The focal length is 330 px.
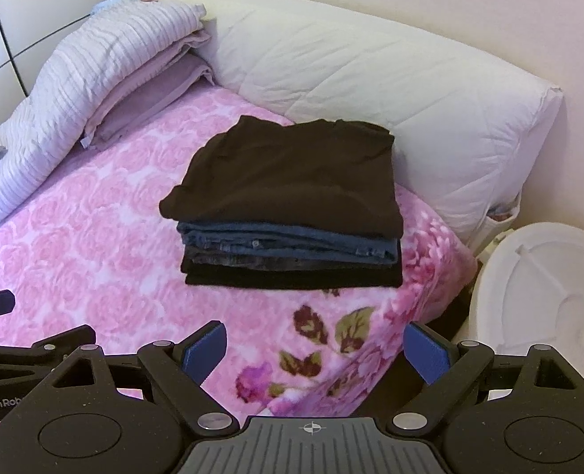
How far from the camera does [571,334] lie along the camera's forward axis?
364 millimetres

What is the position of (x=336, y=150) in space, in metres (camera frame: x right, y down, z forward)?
(0.066, -0.131, 0.488)

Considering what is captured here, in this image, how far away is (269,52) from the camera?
0.660 metres

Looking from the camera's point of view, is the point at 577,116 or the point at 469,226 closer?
the point at 577,116

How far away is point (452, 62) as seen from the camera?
435 mm

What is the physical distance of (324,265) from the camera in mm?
454

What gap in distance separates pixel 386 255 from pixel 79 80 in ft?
2.572

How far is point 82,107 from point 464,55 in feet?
2.667

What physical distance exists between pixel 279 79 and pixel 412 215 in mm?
410

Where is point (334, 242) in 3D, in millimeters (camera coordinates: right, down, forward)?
(53, 7, 418)

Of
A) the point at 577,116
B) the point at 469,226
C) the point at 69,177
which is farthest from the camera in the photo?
the point at 69,177

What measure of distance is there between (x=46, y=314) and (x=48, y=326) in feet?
0.094

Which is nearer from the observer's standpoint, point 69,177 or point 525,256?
point 525,256

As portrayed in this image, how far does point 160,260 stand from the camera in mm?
536

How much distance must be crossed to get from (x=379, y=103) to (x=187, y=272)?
42.4cm

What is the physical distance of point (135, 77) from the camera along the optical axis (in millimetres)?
696

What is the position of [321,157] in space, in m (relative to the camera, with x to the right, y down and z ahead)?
(0.043, -0.118, 0.479)

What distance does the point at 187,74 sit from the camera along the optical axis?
0.811 m

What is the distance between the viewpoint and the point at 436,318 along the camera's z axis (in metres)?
0.646

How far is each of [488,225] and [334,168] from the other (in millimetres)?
314

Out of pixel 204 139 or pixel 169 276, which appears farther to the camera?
pixel 204 139

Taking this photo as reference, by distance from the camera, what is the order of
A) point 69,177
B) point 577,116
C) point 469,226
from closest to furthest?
point 577,116 → point 469,226 → point 69,177

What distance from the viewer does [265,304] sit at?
0.468 m
